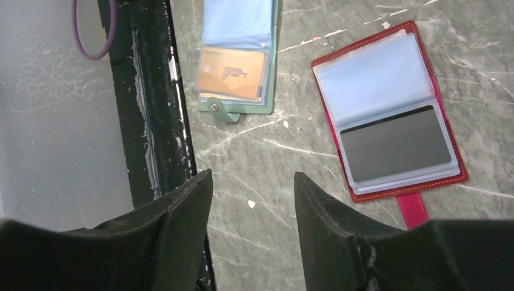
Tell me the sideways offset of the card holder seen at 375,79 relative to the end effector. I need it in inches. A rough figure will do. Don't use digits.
right five inches
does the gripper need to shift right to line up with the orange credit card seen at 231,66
no
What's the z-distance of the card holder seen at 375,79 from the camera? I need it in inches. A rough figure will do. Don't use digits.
ten inches
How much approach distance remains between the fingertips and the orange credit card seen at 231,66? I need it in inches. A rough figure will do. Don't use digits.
eight inches
